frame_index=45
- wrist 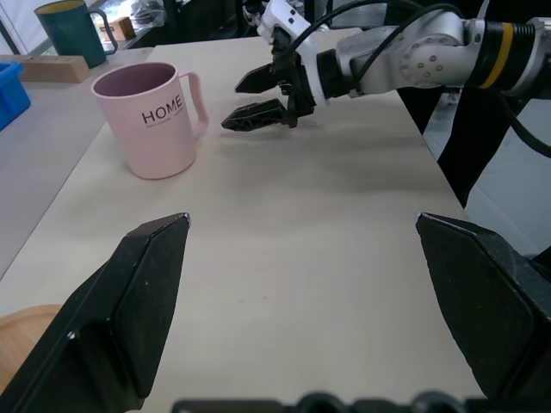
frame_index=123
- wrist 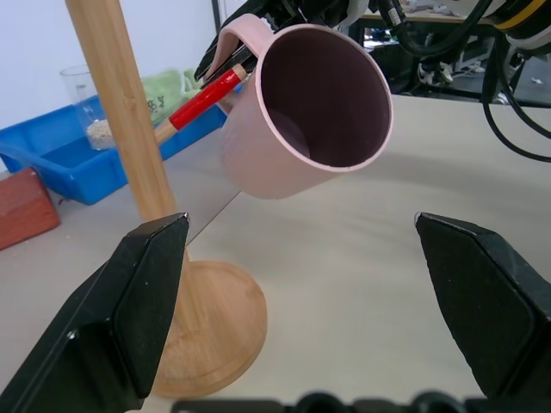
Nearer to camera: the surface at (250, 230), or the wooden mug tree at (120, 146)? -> The wooden mug tree at (120, 146).
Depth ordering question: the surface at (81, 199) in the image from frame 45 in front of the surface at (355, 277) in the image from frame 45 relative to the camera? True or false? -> False.
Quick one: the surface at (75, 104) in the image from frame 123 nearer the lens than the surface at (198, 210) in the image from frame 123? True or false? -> False.
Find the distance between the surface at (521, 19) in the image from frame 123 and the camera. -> 25.7 centimetres.
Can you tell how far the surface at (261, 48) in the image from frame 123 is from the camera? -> 17.2 centimetres.
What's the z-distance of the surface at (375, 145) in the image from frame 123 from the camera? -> 19.2 centimetres.
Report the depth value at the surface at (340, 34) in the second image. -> 18.7 centimetres.
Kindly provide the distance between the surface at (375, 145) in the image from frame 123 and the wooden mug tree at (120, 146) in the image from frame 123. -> 14.0 centimetres.
